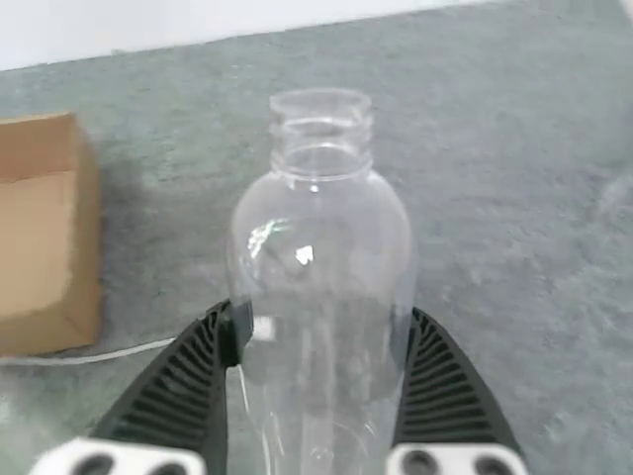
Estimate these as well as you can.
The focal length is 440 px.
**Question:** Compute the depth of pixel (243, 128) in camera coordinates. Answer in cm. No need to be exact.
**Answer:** 38 cm.

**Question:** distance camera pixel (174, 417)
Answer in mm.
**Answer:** 86 mm.

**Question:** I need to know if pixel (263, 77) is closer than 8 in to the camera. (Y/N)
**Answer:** N.

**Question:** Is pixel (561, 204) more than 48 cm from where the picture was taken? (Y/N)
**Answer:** N.

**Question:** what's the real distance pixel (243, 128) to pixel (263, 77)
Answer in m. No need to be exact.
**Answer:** 0.07 m.

